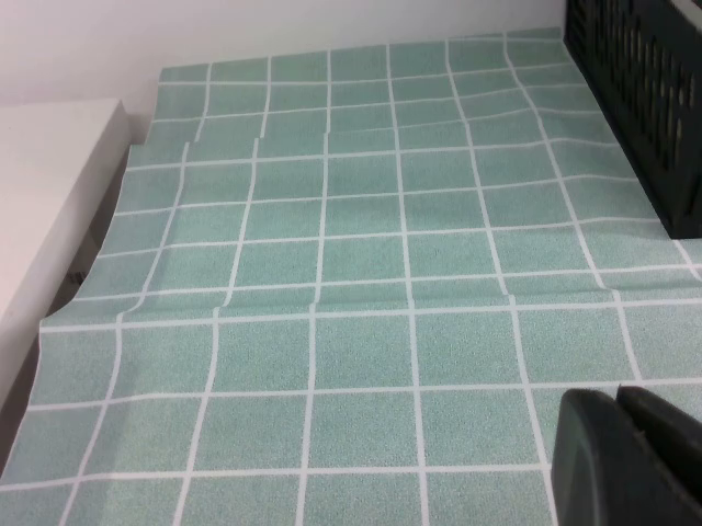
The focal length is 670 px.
point column 269, row 461 depth from viewpoint ... 30.5 cm
viewer distance to the pale ledge near column 45, row 196 ... 49.3 cm
how much farther point column 348, row 36 is than point column 667, row 247 ... 23.3 cm
depth to point column 335, row 501 ... 28.9 cm
point column 110, row 175 observed depth ... 56.0 cm
farther of point column 22, row 111 and point column 630, row 266 ... Point column 22, row 111
